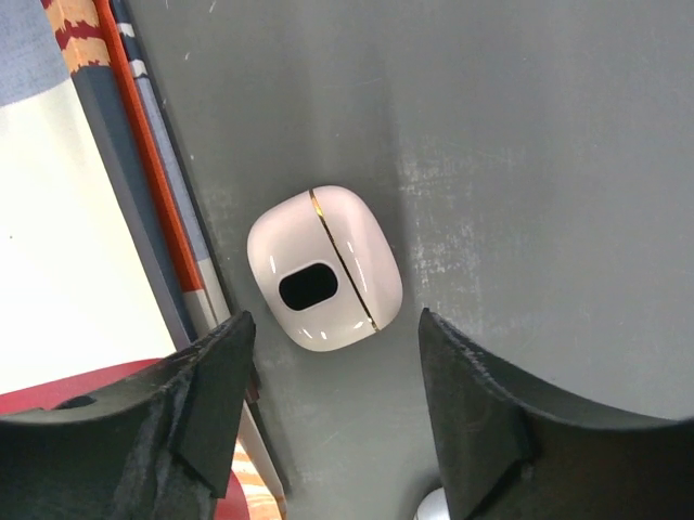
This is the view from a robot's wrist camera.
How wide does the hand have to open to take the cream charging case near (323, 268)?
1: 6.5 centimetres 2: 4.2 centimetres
2
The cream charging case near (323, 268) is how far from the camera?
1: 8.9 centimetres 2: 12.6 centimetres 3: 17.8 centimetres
2
